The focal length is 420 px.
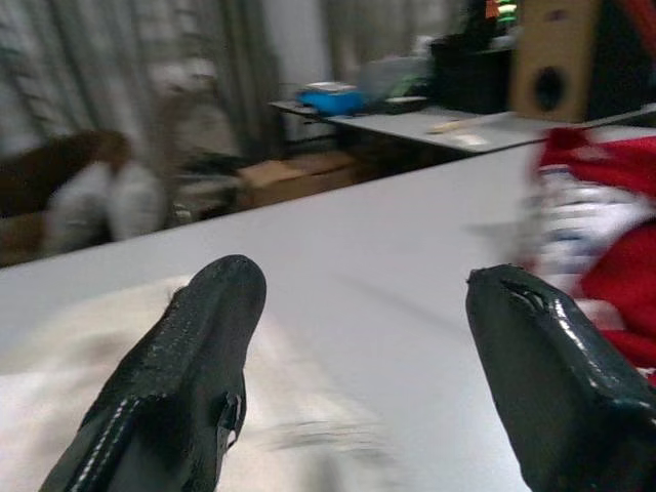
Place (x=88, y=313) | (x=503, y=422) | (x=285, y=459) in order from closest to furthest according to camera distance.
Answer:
1. (x=503, y=422)
2. (x=285, y=459)
3. (x=88, y=313)

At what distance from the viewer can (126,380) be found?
0.198ft

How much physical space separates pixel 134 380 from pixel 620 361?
0.072m

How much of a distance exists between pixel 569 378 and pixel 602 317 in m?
0.317

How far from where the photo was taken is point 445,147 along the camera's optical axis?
979 millimetres

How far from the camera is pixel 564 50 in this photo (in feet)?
3.317

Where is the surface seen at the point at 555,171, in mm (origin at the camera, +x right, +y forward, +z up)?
(219, 415, 74)

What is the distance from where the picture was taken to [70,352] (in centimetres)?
24.3

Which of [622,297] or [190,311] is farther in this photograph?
[622,297]

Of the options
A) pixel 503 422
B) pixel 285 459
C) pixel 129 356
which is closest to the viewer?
pixel 129 356

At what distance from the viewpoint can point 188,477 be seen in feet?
0.211

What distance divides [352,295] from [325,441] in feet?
0.796

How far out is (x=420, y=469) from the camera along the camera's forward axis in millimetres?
251

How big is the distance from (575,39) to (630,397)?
1167 mm

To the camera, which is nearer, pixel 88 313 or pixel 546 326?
pixel 546 326

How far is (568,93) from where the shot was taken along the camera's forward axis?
3.367ft

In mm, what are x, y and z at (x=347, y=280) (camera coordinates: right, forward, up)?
(16, 466, -37)

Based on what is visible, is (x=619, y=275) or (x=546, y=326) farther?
(x=619, y=275)

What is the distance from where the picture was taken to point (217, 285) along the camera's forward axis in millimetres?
82

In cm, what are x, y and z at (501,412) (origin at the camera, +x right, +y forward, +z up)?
(3.5, 8.7, -3.4)

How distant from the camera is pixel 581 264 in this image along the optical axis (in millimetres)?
341
